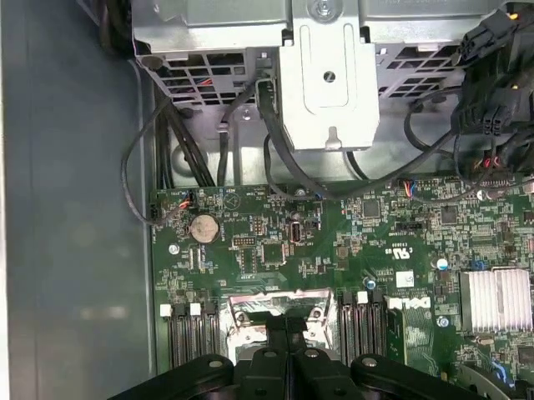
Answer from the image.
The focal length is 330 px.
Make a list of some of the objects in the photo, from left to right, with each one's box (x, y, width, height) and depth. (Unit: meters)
1. black cable: [120, 98, 61, 127]; 0.220 m
2. green circuit board: [152, 184, 382, 198]; 0.245 m
3. black cable: [154, 118, 10, 72]; 0.261 m
4. black cable: [162, 125, 13, 64]; 0.261 m
5. black cable: [164, 104, 50, 83]; 0.256 m
6. black memory slot: [205, 315, 14, 39]; 0.241 m
7. black cable: [217, 81, 39, 106]; 0.231 m
8. black cable: [259, 87, 195, 113]; 0.177 m
9. black cable: [264, 135, 52, 66]; 0.241 m
10. black memory slot: [340, 305, 14, 60]; 0.242 m
11. black cable: [346, 152, 23, 28]; 0.252 m
12. black memory slot: [355, 304, 17, 50]; 0.241 m
13. black memory slot: [371, 303, 14, 52]; 0.241 m
14. black cable: [404, 87, 57, 71]; 0.237 m
15. black cable: [411, 136, 85, 69]; 0.234 m
16. black cable: [453, 133, 21, 54]; 0.236 m
17. black plastic connector: [459, 10, 60, 52]; 0.154 m
18. silver heat sink: [461, 269, 71, 63]; 0.237 m
19. black plastic connector: [482, 88, 47, 48]; 0.159 m

